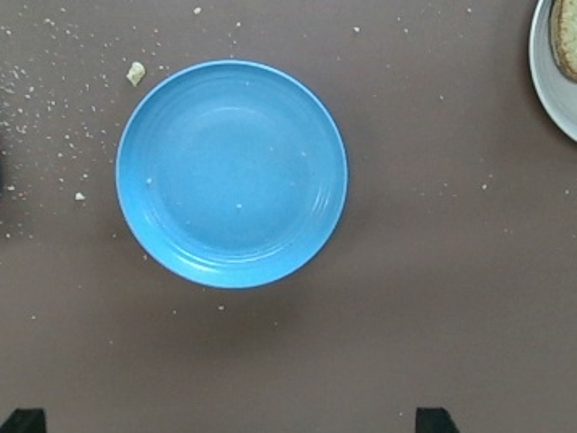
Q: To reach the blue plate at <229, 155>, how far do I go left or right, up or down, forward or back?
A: 2.8 cm to the left, then 5.5 cm up, then 39.3 cm forward.
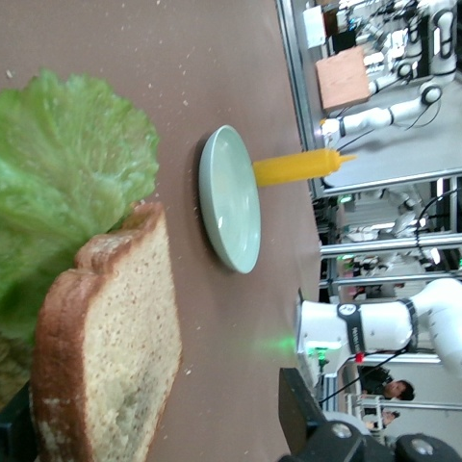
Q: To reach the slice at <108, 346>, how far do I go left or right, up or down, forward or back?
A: 1.9 cm to the left, then 2.7 cm up, then 3.5 cm back.
